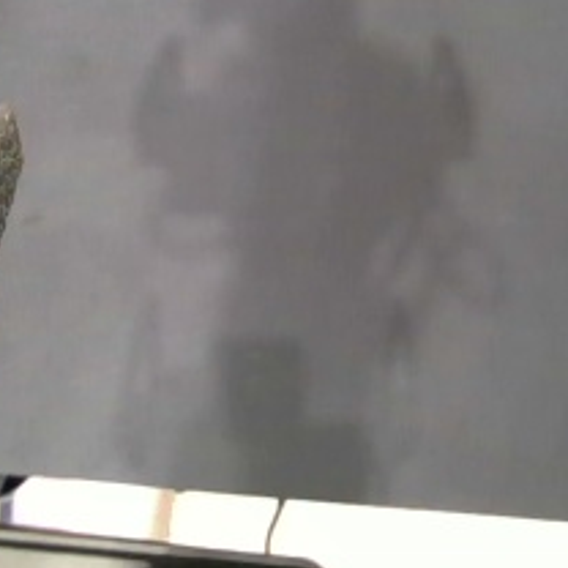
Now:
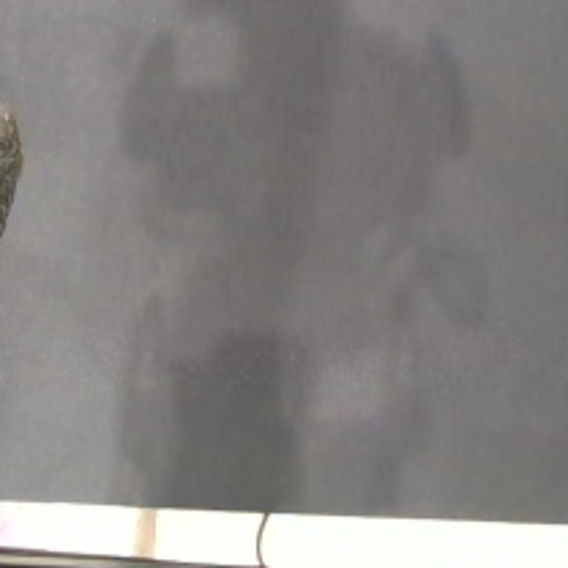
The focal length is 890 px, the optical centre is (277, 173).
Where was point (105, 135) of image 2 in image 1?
[182, 116]
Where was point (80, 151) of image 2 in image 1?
[157, 131]
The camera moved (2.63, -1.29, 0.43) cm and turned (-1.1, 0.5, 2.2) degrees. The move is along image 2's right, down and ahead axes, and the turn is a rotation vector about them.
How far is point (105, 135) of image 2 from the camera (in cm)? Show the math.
Match in image 1: (182, 116)
Lens distortion: small
Corrected for the turn = (182, 116) rotated by (1.1, -0.5, -2.2) degrees = (172, 103)
Disparity in x = 172 - 105 = 67 px
Pixels from centre = 172 - 277 = -105 px
Depth = (focal length * move right - pixels from centre * move ahead) / disparity = (890 * 2.63 - (-105) * 0.43) / 67 = (2340.7 - (-45.15)) / 67 = 2385.85 / 67 = 35.6 cm
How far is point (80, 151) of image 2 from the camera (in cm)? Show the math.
Match in image 1: (157, 131)
Lens distortion: small
Corrected for the turn = (157, 131) rotated by (1.1, -0.5, -2.2) degrees = (147, 119)
Disparity in x = 147 - 80 = 67 px
Pixels from centre = 147 - 277 = -130 px
Depth = (focal length * move right - pixels from centre * move ahead) / disparity = (890 * 2.63 - (-130) * 0.43) / 67 = (2340.7 - (-55.9)) / 67 = 2396.6 / 67 = 35.8 cm
